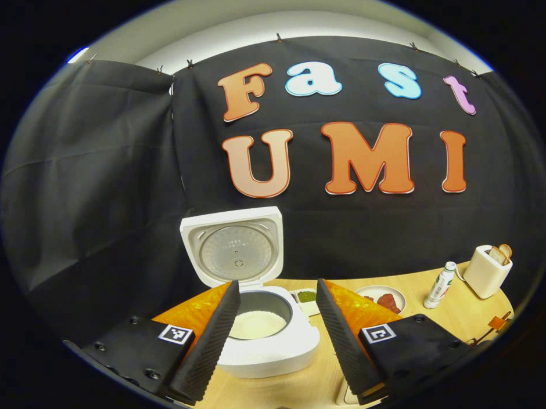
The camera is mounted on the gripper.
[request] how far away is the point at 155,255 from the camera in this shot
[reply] Maybe 669 millimeters.
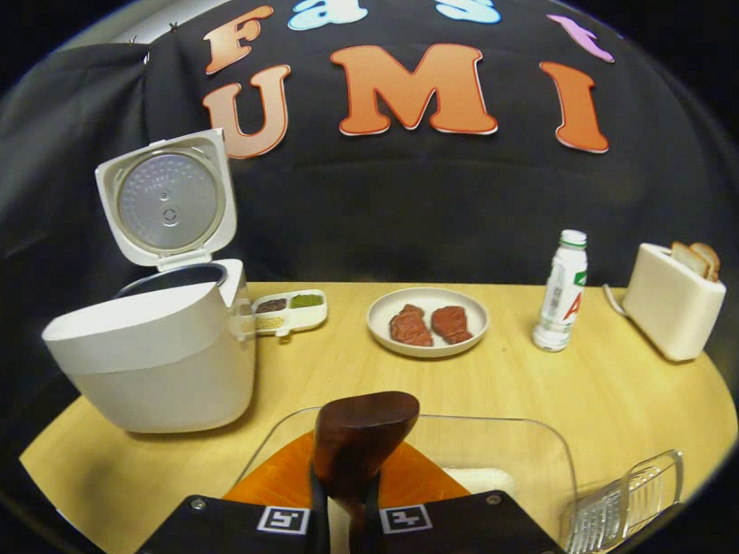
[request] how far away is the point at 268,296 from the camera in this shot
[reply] Maybe 625 millimeters.
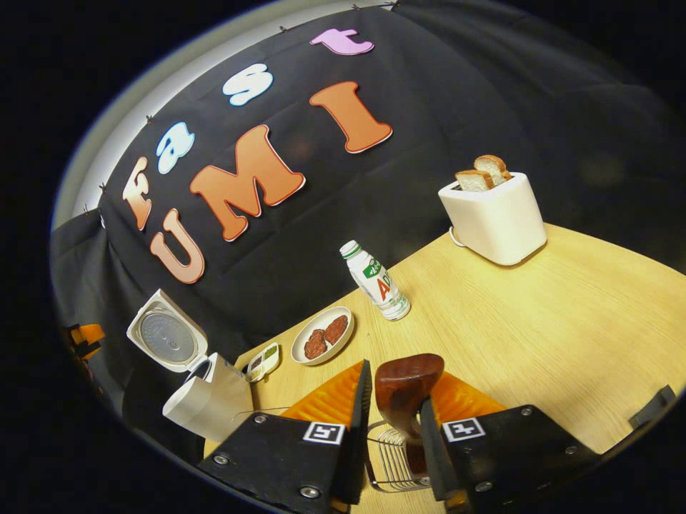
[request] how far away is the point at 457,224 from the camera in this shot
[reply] Maybe 450 millimeters.
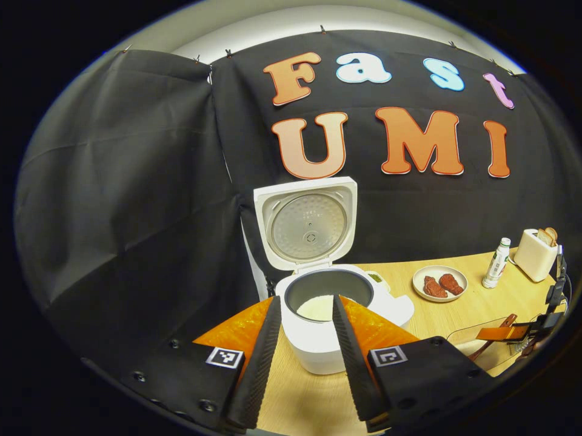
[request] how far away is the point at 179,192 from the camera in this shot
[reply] Maybe 640 millimeters.
